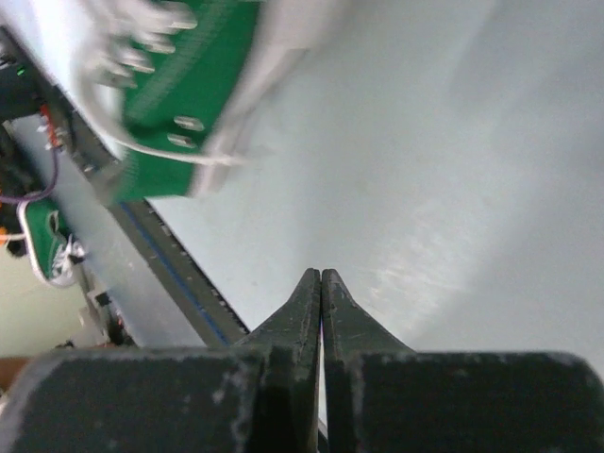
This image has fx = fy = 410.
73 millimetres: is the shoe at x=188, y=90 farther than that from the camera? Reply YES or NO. YES
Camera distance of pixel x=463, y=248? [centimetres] Roughly 16.7 centimetres from the viewpoint.
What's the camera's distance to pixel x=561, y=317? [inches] 5.8 inches from the camera.
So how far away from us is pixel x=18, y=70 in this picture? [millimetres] I'd estimate 537 millimetres.
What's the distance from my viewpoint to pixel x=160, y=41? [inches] I'd say 6.3 inches.
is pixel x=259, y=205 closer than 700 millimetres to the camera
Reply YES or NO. YES
